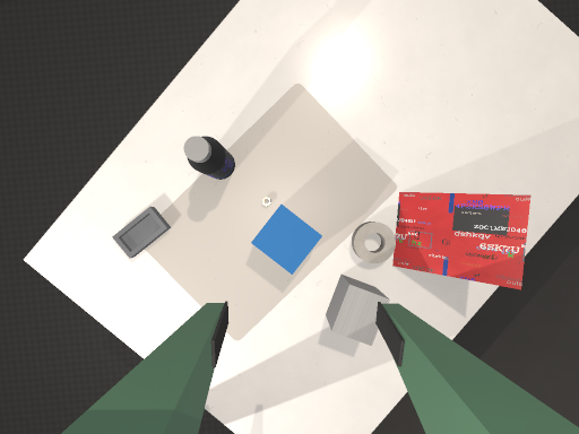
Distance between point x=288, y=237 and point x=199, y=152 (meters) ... 0.16 metres
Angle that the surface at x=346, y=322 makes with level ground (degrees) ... 0 deg
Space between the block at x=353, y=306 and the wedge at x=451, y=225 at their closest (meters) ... 0.04 metres
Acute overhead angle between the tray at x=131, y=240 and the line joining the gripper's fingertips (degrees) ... 39 deg
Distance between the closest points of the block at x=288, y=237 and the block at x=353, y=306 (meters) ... 0.07 metres
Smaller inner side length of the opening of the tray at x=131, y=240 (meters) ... 0.03 metres
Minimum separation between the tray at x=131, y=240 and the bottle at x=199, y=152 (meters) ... 0.10 metres
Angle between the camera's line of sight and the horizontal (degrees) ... 88 deg
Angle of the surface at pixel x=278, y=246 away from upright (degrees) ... 90 deg
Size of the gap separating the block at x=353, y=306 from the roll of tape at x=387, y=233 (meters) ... 0.03 metres
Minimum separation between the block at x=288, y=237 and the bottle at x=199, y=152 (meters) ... 0.09 metres
